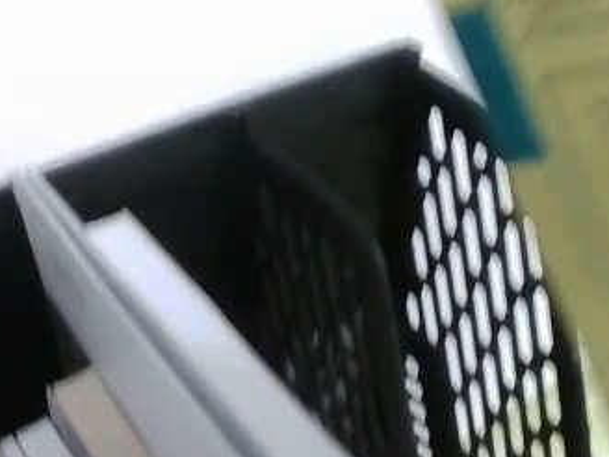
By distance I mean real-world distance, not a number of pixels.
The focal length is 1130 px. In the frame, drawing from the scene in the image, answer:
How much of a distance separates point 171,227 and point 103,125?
0.051 metres

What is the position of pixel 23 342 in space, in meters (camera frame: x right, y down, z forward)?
(-0.108, 0.044, 0.439)

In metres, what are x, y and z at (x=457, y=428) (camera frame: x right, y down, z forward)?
(0.072, 0.094, 0.528)

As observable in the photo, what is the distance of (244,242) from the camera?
1.558 feet

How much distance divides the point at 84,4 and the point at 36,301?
0.114m

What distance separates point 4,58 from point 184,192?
8.8 centimetres

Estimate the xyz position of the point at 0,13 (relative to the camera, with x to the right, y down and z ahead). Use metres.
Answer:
(-0.101, -0.072, 0.387)

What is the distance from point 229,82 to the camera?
0.446 meters

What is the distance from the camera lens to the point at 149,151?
1.422ft

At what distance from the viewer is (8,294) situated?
42.7 cm

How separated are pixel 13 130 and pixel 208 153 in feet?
0.251

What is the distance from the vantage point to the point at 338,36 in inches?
18.40

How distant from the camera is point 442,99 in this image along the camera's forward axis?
47.8cm

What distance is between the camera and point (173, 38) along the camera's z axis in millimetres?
425

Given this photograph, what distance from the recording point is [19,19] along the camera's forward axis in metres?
0.391

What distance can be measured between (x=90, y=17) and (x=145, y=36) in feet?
0.075

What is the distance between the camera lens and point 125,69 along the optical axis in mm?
420
